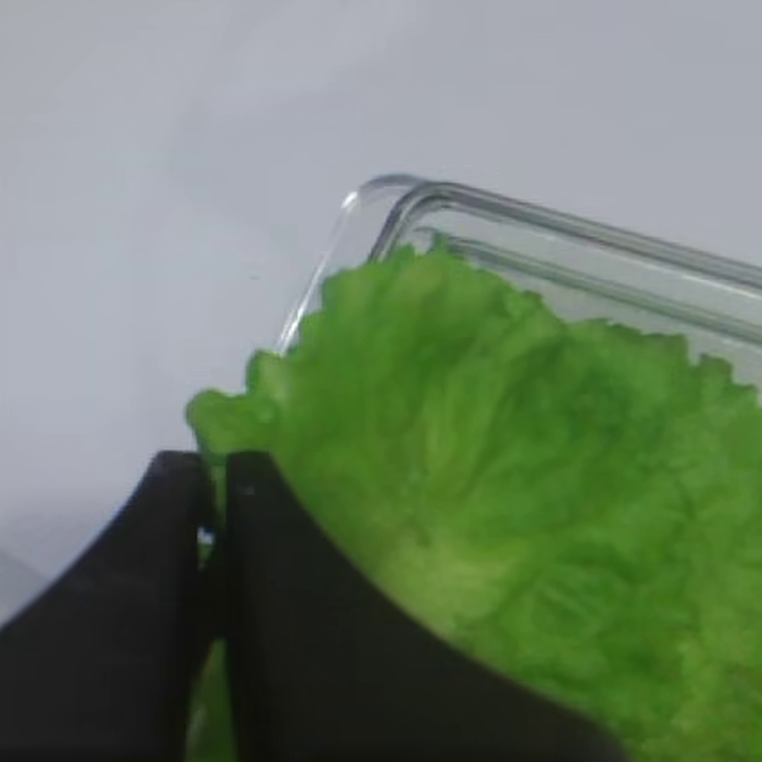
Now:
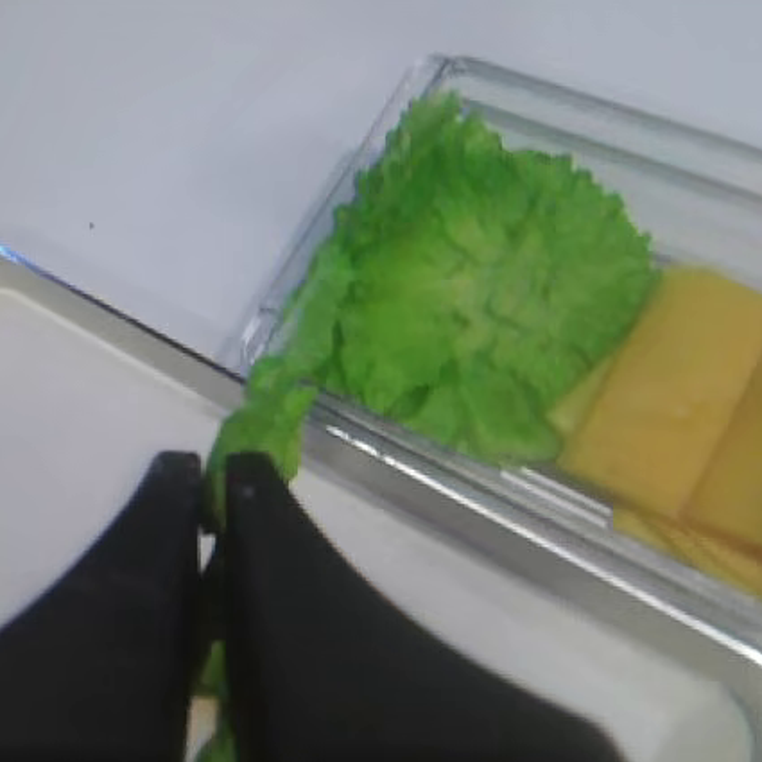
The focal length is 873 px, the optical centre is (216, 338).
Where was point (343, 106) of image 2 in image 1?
[275, 231]
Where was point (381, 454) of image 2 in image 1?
out of view
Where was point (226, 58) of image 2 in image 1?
[105, 171]
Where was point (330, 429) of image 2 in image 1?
out of view
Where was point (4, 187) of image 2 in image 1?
out of view
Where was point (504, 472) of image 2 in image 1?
out of view
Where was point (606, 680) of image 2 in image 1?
out of view
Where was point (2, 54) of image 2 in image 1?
out of view
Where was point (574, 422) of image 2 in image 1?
out of view
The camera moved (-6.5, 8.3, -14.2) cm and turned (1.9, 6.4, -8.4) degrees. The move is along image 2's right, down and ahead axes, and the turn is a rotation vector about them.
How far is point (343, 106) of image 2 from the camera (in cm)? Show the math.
In image 1: (275, 231)
Lens distortion: small
Corrected for the turn = (275, 231) rotated by (-1.9, -6.4, 8.4) degrees = (190, 263)
Parallax in y = 263 - 106 = 157 px
Pixels from centre = 263 - 338 = -75 px
Depth = (focal length · move down - pixels from centre · move ahead) / parallax = (873 · 8.3 - (-75) · (-14.2)) / 157 = (7245.9 - 1065) / 157 = 6180.9 / 157 = 39.4 cm
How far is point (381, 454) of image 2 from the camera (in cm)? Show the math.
In image 1: out of view, so can't triangulate
Depth ≈ 30.5 cm
